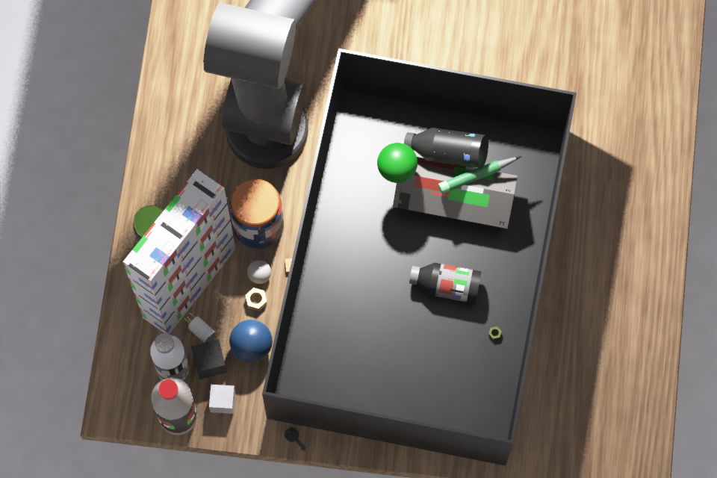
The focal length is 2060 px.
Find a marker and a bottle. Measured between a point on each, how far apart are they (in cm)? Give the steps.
Marker: pixel (475, 175), depth ≈ 341.1 cm
Bottle: pixel (449, 146), depth ≈ 339.4 cm
Offset across the image ≈ 6.3 cm
Depth offset = 341.1 - 339.4 = 1.7 cm
Straight-line distance = sqrt(offset across the image^2 + depth offset^2) = sqrt(6.3^2 + 1.7^2) = 6.5 cm
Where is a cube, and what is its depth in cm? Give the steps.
Position in the image: (208, 359)
Edges: (205, 343), (213, 375)
Size in the image = sqrt((213 - 205)^2 + (375 - 343)^2) = 33 px
Physical size ≈ 5.5 cm
Depth = focal length * physical size / size in the image = 2060 * 5.5 / 33 = 343.3 cm
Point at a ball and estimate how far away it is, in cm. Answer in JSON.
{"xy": [259, 272], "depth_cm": 343.1}
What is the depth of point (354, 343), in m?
3.430
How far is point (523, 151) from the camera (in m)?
3.536
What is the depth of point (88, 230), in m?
4.296
